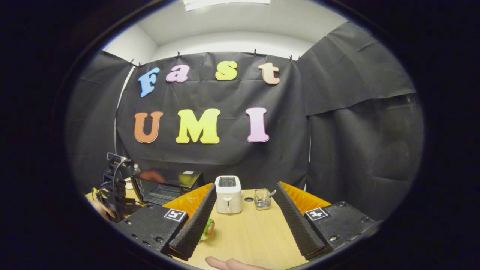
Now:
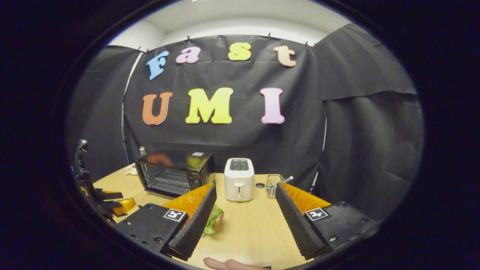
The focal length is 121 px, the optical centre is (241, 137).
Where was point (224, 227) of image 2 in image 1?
[216, 235]
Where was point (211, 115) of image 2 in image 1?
[200, 135]
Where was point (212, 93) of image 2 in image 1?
[200, 113]
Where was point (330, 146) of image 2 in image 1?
[315, 159]
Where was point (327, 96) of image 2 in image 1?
[310, 111]
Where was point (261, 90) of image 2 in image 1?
[247, 111]
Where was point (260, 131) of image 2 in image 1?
[247, 150]
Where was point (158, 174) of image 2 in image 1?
[152, 190]
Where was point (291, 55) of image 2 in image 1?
[275, 72]
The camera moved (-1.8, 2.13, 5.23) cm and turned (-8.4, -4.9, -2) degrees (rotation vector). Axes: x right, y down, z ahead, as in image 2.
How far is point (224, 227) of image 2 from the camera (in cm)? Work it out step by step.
In image 1: (216, 235)
Lens distortion: too large to triangulate
Depth ≈ 30.2 cm
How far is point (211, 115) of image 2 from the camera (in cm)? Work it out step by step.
In image 1: (200, 135)
Lens distortion: small
With the camera's turn undone = (200, 135) rotated by (8.4, 4.9, 2) degrees = (211, 116)
Shift in y = 116 - 115 = 1 px, too small to triangulate
Depth ≈ 86.7 cm
